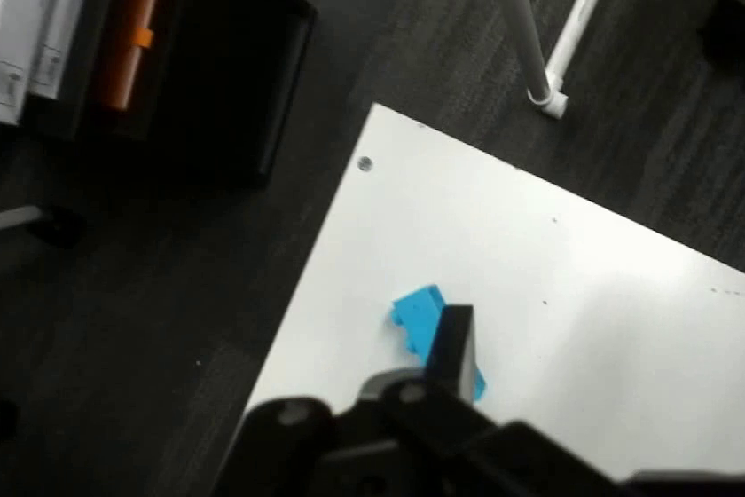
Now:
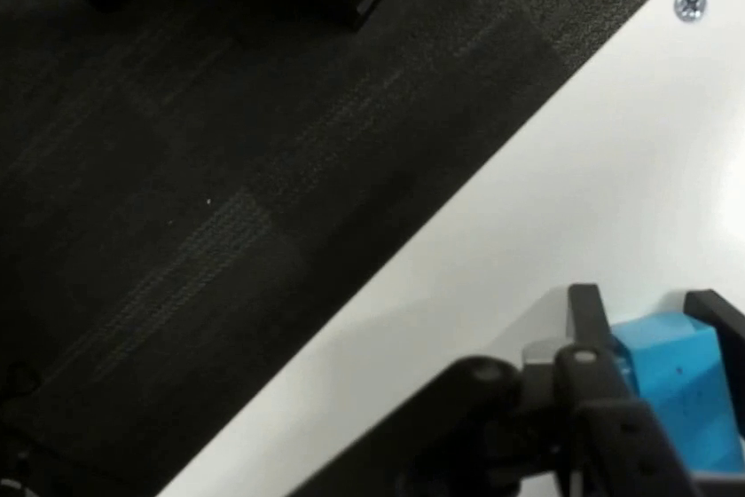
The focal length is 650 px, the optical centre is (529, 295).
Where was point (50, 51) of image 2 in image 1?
[33, 294]
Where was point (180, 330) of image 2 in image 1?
[212, 475]
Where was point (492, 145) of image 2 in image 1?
hidden
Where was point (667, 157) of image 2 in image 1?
[383, 229]
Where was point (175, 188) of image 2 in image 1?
[168, 362]
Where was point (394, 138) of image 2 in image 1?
hidden
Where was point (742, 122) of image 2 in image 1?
[407, 202]
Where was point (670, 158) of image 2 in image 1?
[384, 229]
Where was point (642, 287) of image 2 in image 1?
[396, 289]
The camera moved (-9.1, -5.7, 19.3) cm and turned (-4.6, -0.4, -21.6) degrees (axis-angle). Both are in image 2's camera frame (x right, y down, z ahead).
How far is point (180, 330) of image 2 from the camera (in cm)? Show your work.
In image 1: (212, 475)
Lens distortion: small
Corrected for the turn = (212, 475) rotated by (4.6, 0.4, 21.6) degrees = (187, 295)
Parallax in y = 295 − 330 = -35 px
Pixels from centre = 295 − 295 = 0 px
Depth = (focal length × move down − pixels from centre × move ahead) / parallax = (650 × (-5.7) − 0 × 19.3) / (-35) = (-3705 − 0) / (-35) = -3705 / (-35) = 105.9 cm
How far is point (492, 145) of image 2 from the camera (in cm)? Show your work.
In image 1: hidden, so can't triangulate
Depth ≈ 98.3 cm
